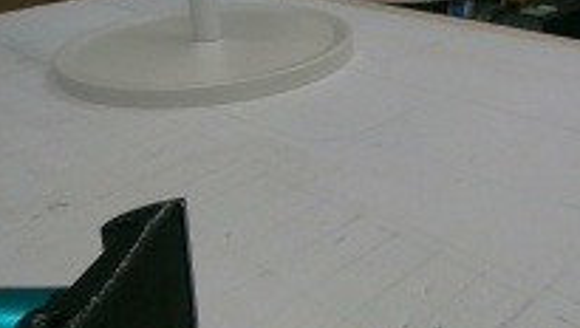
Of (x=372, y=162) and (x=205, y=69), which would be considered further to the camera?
(x=205, y=69)

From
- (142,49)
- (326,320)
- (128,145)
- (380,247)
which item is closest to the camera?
(326,320)

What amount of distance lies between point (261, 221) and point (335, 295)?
56 millimetres

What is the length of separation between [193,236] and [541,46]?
0.30 m

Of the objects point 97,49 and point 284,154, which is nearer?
point 284,154

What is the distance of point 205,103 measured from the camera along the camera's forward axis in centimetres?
36.9

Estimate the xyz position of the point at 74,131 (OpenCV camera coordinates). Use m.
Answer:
(-0.117, -0.017, 0.351)

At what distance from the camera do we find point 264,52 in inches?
16.40

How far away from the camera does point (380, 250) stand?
0.735 feet

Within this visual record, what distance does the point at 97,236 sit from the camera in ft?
0.82

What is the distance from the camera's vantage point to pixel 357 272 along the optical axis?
0.21 m

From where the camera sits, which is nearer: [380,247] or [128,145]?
[380,247]

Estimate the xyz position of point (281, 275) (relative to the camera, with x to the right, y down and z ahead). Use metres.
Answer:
(-0.003, 0.039, 0.215)

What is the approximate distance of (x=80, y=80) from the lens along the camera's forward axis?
0.39 m

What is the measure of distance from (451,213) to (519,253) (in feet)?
0.11

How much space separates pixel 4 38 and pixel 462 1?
7.815 ft

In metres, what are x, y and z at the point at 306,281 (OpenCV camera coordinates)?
(0.006, 0.041, 0.212)

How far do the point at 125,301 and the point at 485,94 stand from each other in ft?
1.02

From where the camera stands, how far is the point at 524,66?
393 millimetres

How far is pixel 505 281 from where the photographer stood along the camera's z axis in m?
0.20

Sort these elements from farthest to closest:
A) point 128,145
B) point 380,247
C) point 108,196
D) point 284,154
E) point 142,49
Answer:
point 142,49 → point 128,145 → point 284,154 → point 108,196 → point 380,247

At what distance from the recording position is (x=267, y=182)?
0.28 metres

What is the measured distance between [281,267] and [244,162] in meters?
0.09
